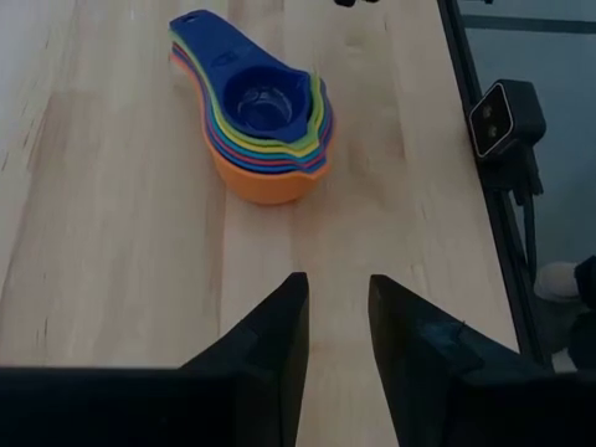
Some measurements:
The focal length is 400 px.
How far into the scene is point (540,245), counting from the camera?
45.9 in.

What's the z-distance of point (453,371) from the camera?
2.4 in.

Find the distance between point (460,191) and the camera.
12.1 in.

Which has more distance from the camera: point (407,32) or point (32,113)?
Point (407,32).

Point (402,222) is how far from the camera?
11.6 in.

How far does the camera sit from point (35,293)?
10.3 in.

